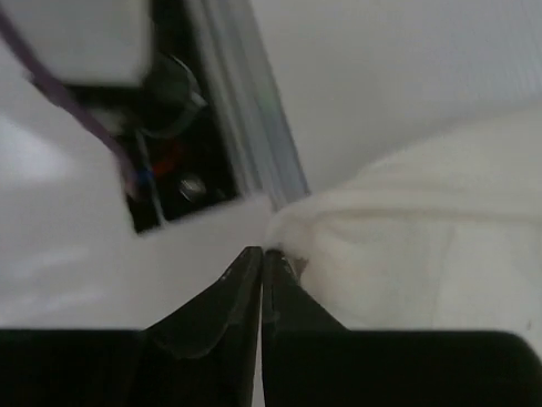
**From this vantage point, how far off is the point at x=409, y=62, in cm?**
30.2 cm

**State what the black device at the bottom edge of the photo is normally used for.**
It is a gripper, normally used for grasping and holding objects.

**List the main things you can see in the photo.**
White cloth, black gripper, pale surface, grey strip, dark opening, purplish cord

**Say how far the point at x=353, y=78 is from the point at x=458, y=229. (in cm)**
13.1 cm

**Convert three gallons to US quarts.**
12 quarts

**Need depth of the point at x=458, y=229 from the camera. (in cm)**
26.3 cm

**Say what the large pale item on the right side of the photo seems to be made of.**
It seems to be made of soft white fabric.

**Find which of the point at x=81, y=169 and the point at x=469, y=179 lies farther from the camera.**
The point at x=81, y=169

